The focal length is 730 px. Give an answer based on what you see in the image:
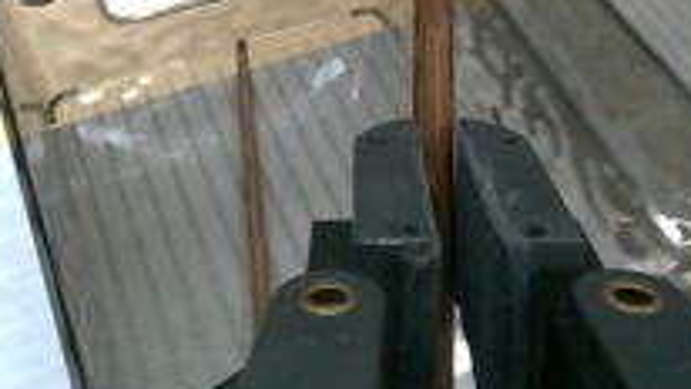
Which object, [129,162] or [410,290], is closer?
[410,290]

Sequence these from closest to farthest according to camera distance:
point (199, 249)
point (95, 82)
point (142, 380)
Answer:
point (142, 380)
point (199, 249)
point (95, 82)

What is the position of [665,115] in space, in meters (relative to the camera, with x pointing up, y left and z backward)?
(0.025, -0.103, -0.228)

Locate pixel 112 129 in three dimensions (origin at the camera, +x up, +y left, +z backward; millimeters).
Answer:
(26, 90, -286)

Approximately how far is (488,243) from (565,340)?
1.4cm

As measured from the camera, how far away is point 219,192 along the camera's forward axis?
0.900ft

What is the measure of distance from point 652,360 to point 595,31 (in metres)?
0.21

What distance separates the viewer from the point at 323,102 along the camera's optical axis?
298 mm

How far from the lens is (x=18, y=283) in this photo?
256 mm

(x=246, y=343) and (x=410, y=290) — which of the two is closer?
(x=410, y=290)

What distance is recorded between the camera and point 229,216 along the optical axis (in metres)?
0.27

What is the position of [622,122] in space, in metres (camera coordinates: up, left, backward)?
(0.025, -0.097, -0.251)

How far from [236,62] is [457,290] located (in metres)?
0.23

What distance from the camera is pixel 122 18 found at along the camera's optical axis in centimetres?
27.6

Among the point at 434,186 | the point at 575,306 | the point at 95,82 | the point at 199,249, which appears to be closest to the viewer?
the point at 575,306

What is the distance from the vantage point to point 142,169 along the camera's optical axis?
278 mm

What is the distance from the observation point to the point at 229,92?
298mm

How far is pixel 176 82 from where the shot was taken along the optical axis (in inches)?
11.77

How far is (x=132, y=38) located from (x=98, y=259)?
8.8 cm

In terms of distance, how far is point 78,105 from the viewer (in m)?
0.29

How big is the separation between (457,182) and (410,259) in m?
0.02

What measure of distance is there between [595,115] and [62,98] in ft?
0.68

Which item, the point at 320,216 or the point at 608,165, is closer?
the point at 608,165
